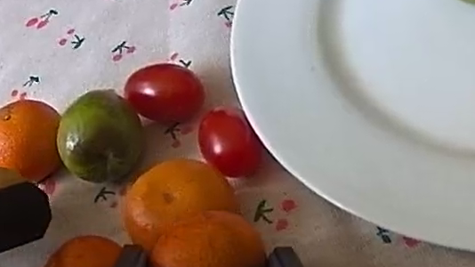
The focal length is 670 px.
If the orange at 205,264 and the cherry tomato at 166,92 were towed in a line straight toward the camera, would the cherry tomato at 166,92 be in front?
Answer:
no
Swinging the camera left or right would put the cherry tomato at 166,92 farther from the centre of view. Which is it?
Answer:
right
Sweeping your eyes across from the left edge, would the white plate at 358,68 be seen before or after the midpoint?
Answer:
after
